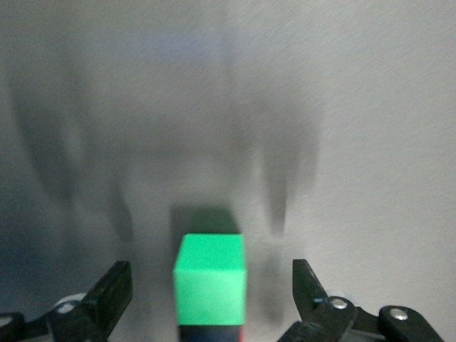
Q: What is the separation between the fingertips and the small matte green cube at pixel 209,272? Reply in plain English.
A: Straight-line range from the fingertips to the small matte green cube at pixel 209,272: 3.3 cm.
